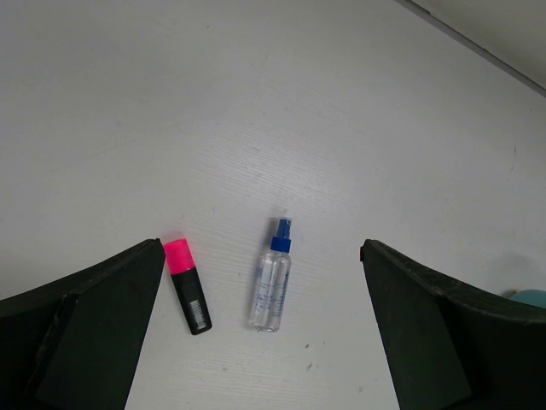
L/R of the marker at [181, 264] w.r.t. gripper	left
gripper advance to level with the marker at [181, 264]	3.8 inches
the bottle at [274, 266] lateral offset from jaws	right 0.2 inches
